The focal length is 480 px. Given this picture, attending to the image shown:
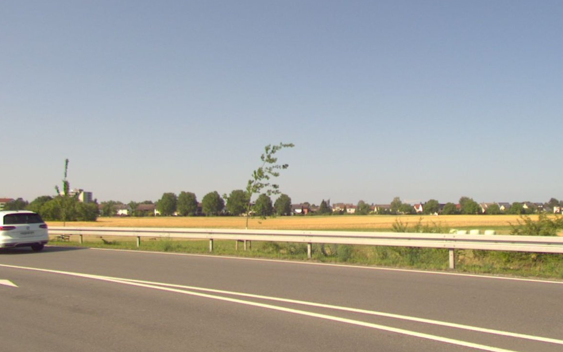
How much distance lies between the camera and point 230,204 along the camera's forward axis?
20.8 meters

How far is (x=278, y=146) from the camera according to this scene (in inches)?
809

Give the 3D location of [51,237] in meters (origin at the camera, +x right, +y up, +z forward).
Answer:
(-7.62, -2.02, 16.77)

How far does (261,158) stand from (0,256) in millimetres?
9888

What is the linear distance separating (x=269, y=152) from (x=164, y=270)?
9.88 m

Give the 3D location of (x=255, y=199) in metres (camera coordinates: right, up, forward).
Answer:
(-1.04, -1.00, 20.63)

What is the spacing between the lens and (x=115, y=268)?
40.7ft

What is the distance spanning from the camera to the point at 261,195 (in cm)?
2085

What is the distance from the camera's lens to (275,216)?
66.2 ft

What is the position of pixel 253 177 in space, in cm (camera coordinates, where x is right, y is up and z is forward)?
(-116, -5, 2053)

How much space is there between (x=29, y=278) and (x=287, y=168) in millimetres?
11898

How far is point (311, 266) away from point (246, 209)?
30.5 ft

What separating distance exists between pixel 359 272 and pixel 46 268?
8083mm

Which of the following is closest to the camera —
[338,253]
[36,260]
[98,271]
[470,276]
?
[470,276]

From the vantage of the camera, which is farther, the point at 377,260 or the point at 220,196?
the point at 220,196

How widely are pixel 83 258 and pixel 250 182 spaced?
24.2ft

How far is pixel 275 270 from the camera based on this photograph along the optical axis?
1088cm

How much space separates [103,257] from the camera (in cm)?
1570

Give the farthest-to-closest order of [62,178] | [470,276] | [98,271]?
[62,178]
[98,271]
[470,276]

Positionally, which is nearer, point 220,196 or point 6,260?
point 6,260

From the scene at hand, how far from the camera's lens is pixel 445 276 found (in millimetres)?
9184

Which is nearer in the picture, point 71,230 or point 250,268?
point 250,268

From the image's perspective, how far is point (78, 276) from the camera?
1093cm
